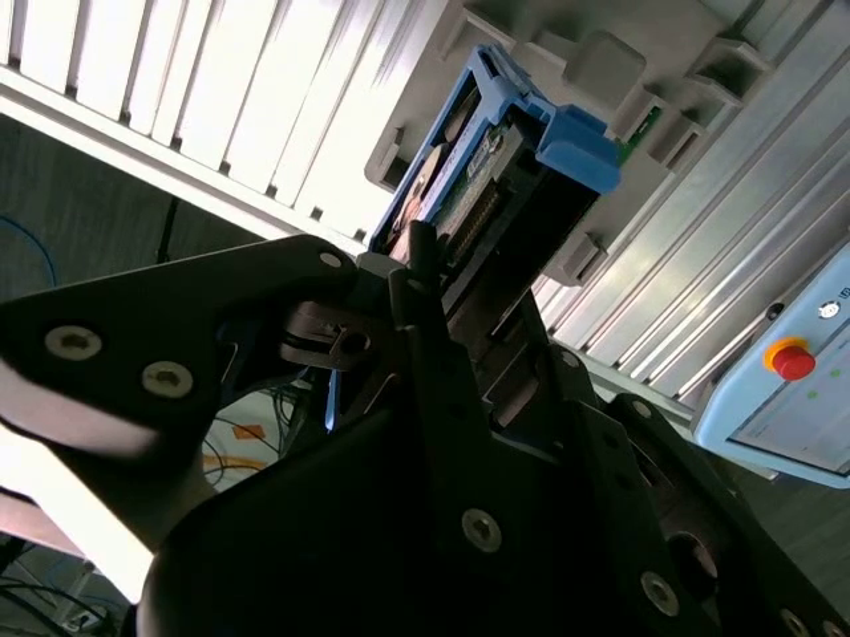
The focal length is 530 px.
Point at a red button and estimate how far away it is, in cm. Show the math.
Pixel: (792, 361)
Endpoints: (781, 375), (806, 350)
Span in the image = √((806 - 781)² + (375 - 350)²) = 35 px
Physical span ≈ 2.8 cm
Depth = focal length · physical span / span in the image = 530 · 2.8 / 35 = 42.4 cm
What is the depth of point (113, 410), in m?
0.063
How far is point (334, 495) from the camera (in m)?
0.070
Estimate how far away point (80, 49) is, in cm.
37.3
